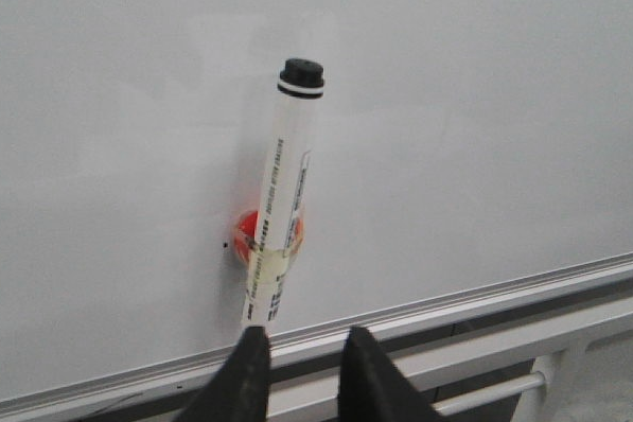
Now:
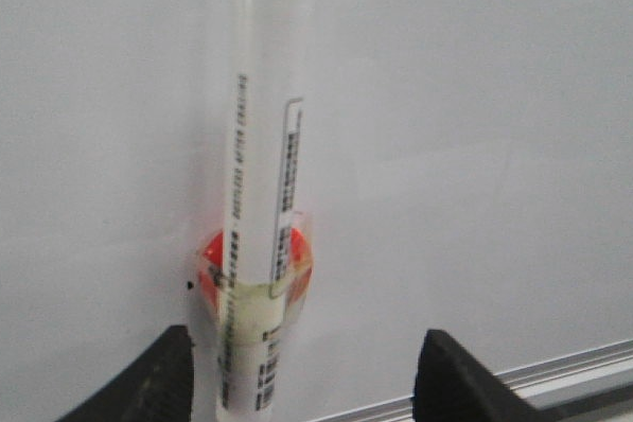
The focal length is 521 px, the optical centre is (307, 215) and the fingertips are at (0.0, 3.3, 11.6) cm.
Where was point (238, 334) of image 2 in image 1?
[262, 277]
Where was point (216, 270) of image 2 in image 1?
[250, 240]
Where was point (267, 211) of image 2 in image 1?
[286, 210]
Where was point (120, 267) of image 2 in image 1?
[187, 235]
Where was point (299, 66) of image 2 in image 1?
[311, 132]
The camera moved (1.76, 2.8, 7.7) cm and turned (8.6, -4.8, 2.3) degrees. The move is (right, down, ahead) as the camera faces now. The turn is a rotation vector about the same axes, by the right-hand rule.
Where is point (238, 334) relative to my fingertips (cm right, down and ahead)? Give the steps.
Same point in image 1: (262, 277)
Lens distortion: small
Corrected for the turn = (262, 277) rotated by (-8.6, 4.8, -2.3) degrees = (309, 359)
Shift in x = 309 - 238 = 71 px
Pixels from centre = 309 - 307 = 2 px
Depth = (focal length * move right - pixels from centre * move ahead) / shift = (521 * 1.76 - 2 * 7.7) / 71 = (916.96 - 15.4) / 71 = 901.56 / 71 = 12.7 cm
Right of the camera = (x - centre x) * depth / focal length = (238 - 307) * 12.7 / 521 = -1.7 cm
Down from the camera = (y - centre y) * depth / focal length = (334 - 215) * 12.7 / 521 = 2.9 cm
From the fingertips = (right, down, depth) - fingertips = (-1.7, 2.9, 12.7) - (0.0, 3.3, 11.6) = (-1.7, -0.4, 1.1) cm
Between the fingers? maybe
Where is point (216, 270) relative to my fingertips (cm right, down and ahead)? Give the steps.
Same point in image 1: (250, 240)
Lens distortion: small
Corrected for the turn = (250, 240) rotated by (-8.6, 4.8, -2.3) degrees = (296, 321)
Shift in x = 296 - 216 = 80 px
Pixels from centre = 296 - 307 = -11 px
Depth = (focal length * move right - pixels from centre * move ahead) / shift = (521 * 1.76 - (-11) * 7.7) / 80 = (916.96 - (-84.7)) / 80 = 1001.66 / 80 = 12.5 cm
Right of the camera = (x - centre x) * depth / focal length = (216 - 307) * 12.5 / 521 = -2.2 cm
Down from the camera = (y - centre y) * depth / focal length = (270 - 215) * 12.5 / 521 = 1.3 cm
From the fingertips = (right, down, depth) - fingertips = (-2.2, 1.3, 12.5) - (0.0, 3.3, 11.6) = (-2.2, -2.0, 0.9) cm
Between the fingers? no
